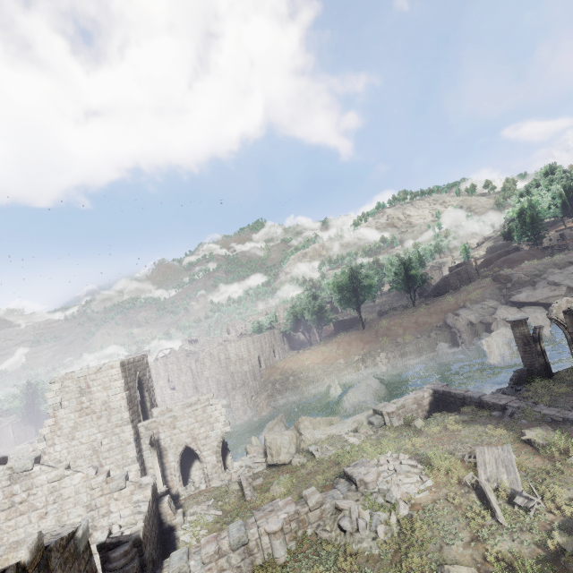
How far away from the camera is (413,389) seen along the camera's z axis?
33.8 metres

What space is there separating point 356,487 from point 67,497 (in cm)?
1377

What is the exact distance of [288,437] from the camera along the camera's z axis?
20.0 m

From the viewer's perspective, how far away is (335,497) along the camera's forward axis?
42.4 feet

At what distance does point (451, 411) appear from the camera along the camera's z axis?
1978 cm

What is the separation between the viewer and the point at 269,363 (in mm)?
54344

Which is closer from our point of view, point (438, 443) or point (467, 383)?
point (438, 443)

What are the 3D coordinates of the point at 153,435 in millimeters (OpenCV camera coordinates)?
(-8766, 9829, 18891)

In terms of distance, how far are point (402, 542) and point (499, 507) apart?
3782 mm

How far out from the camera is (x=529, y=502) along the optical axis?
10070 mm

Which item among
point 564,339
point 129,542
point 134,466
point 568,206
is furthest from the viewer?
point 568,206

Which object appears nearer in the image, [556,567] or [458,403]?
[556,567]

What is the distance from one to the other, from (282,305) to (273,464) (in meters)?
59.1

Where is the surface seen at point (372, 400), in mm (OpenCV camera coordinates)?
(9597, 12812, 32156)

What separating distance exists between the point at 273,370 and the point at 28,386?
58.5 meters

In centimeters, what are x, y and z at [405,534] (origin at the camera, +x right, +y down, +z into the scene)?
(443, 923, 1069)

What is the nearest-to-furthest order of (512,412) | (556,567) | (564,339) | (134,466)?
(556,567) → (512,412) → (134,466) → (564,339)

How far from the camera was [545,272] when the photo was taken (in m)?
44.6

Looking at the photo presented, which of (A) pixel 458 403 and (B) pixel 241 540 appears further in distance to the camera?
(A) pixel 458 403

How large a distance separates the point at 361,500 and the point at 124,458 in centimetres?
1511

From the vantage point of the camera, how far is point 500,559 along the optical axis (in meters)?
8.82

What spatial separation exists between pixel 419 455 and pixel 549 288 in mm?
40549

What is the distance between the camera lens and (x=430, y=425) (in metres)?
17.6
